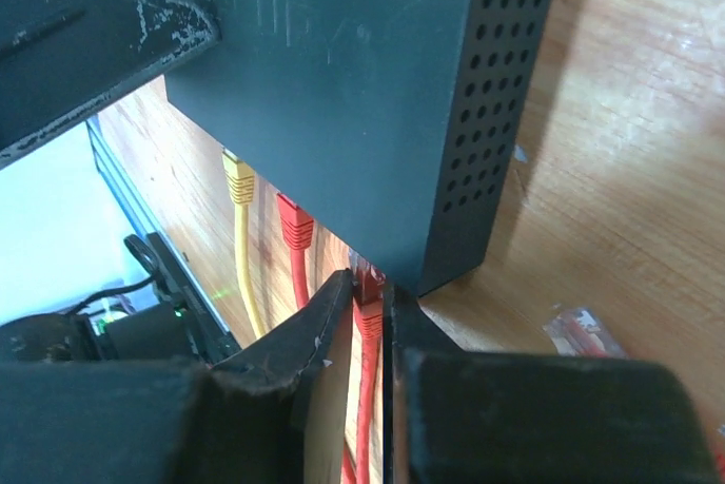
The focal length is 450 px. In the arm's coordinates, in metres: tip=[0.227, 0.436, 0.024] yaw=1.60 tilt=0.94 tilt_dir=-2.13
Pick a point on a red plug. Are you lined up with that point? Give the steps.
Red plug: at (368, 307)
Going straight down, the gripper lands at: (363, 283)
Offset right in the picture ≈ 0.002 m
Offset up in the picture ≈ -0.009 m
Picture right, in the arm's axes = (cos(yaw), sin(yaw)) = (cos(1.60), sin(1.60)) = (-0.029, 1.000)
Picture up, in the arm's axes = (-sin(yaw), cos(yaw)) = (-1.000, -0.029)
Move = offset right × picture right + offset up × picture up = 0.002 × (-0.029, 1.000) + (-0.009) × (-1.000, -0.029) = (0.009, 0.002) m
Target = tip + move = (0.227, 0.436) + (0.009, 0.002) = (0.236, 0.438) m
Distance to move = √(0.009² + 0.002²) = 0.009 m
Lined up (within 0.02 m)? 0.009 < 0.02, so yes
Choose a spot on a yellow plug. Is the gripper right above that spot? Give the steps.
Yellow plug: at (239, 178)
Going straight down, the gripper lands at: (363, 283)
Offset right in the picture ≈ -0.075 m
Offset up in the picture ≈ 0.019 m
Picture right, in the arm's axes = (cos(yaw), sin(yaw)) = (cos(1.60), sin(1.60)) = (-0.029, 1.000)
Picture up, in the arm's axes = (-sin(yaw), cos(yaw)) = (-1.000, -0.029)
Move = offset right × picture right + offset up × picture up = -0.075 × (-0.029, 1.000) + 0.019 × (-1.000, -0.029) = (-0.017, -0.076) m
Target = tip + move = (0.227, 0.436) + (-0.017, -0.076) = (0.210, 0.360) m
Distance to move = √((-0.017)² + (-0.076)²) = 0.078 m
Lined up (within 0.02 m)? 0.078 ≥ 0.02, so no
